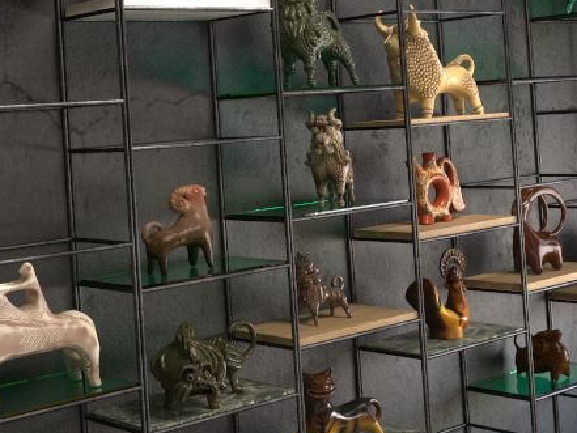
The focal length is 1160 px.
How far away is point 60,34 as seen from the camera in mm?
2872

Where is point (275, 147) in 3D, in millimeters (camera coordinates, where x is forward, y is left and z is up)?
(3398, 39, 203)

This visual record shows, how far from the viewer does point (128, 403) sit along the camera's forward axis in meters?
3.04

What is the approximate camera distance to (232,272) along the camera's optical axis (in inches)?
116

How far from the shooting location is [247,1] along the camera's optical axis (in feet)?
9.73

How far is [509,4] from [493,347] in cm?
120

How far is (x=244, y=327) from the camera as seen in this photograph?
3319mm

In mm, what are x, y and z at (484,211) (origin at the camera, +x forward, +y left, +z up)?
(4074, -672, 23)

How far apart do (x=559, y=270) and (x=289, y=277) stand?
1334 millimetres

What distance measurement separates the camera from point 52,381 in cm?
281

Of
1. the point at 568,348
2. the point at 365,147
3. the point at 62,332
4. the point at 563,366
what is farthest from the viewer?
the point at 568,348

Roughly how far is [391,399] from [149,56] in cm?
139

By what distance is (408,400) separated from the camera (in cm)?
381

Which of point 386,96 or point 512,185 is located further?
point 512,185

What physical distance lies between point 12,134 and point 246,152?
765 millimetres

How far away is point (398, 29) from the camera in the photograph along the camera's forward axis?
3.36 m

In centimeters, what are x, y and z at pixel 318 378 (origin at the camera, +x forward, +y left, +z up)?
(327, -8, -44)

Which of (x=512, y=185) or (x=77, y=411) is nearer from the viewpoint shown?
(x=77, y=411)

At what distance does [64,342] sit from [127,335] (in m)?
0.39

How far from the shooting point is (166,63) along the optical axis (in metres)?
3.12

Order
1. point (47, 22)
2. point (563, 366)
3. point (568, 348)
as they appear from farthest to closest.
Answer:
point (568, 348) → point (563, 366) → point (47, 22)

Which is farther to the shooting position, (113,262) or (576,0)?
(576,0)

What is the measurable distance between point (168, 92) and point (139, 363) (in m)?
0.77
